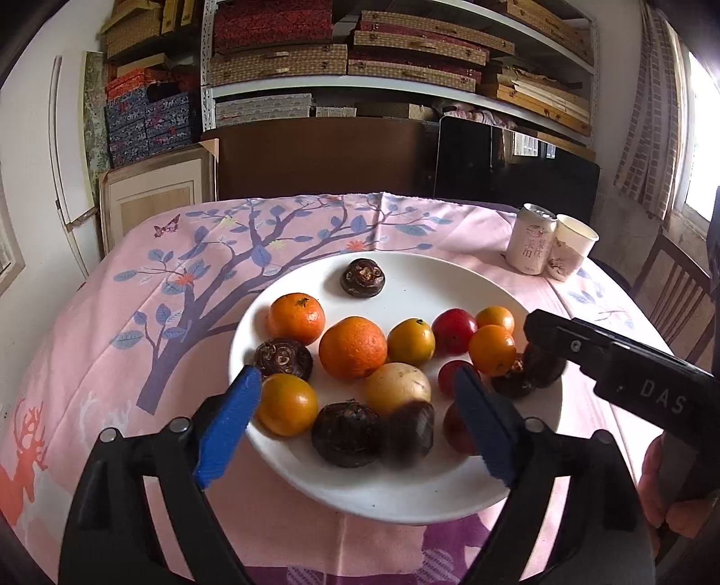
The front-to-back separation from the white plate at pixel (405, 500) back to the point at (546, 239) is 19 cm.
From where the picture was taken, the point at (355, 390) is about 19 cm away.
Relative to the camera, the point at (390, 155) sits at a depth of 98 cm.
